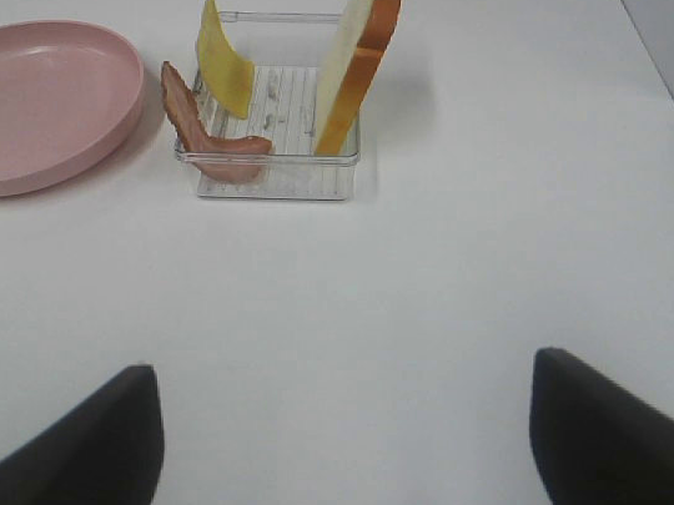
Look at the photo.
| the slice located at (368,20) left-right offset from the gripper axis | Right by 3 centimetres. |
| forward gap from the gripper tips along the approach axis to the slice located at (368,20) | 34 centimetres. |
